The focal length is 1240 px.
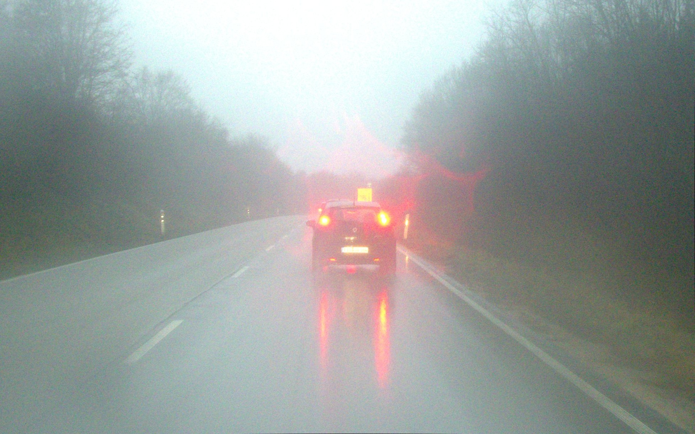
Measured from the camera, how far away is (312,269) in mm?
23467

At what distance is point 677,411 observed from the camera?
916 cm

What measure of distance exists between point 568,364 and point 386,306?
12.3 metres

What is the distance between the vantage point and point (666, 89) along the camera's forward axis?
88.0 feet

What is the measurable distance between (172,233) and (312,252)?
2405 cm

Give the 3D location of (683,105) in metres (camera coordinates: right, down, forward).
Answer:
(7.32, -2.30, 26.80)

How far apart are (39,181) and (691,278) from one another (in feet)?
91.6

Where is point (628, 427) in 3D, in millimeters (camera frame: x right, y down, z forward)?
(1958, 1475, 8569)

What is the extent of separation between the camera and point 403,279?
23.5 m

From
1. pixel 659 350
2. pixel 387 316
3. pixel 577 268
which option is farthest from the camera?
pixel 577 268

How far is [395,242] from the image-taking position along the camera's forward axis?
23439 mm

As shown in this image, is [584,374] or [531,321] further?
[531,321]

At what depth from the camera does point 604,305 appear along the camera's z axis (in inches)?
686

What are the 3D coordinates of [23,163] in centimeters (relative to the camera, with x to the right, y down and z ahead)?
(-1053, -159, 4057)

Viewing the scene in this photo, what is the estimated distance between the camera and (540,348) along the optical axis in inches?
501

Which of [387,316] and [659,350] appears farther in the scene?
[387,316]

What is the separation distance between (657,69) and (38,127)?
21.2 meters

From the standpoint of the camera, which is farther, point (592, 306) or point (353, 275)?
point (353, 275)

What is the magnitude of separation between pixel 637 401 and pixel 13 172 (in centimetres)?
3316

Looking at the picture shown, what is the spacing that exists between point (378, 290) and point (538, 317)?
7.03 metres

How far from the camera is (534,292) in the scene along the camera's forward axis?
19.7 meters

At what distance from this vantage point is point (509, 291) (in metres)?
20.1

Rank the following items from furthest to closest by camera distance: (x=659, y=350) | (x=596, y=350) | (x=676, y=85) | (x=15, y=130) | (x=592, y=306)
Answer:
(x=15, y=130) > (x=676, y=85) > (x=592, y=306) > (x=596, y=350) > (x=659, y=350)
